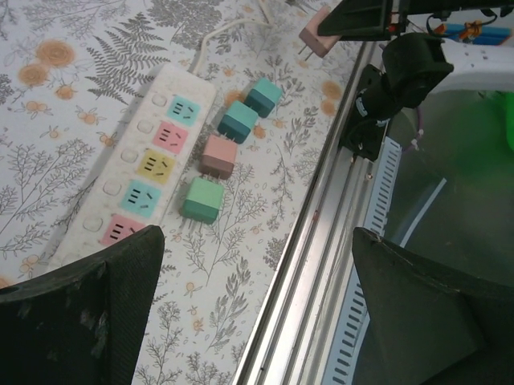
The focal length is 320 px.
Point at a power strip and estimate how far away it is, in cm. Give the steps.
Location: (131, 194)
Edge pixels: (107, 164), (170, 200)
Size in the image = √((170 - 107)² + (200 - 164)²) = 73 px
Actual size ≈ 7.7 cm
Depth = focal length · actual size / size in the image = 320 · 7.7 / 73 = 33.8 cm
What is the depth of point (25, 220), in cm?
32.1
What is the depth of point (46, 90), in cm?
37.1
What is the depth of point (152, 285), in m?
0.135
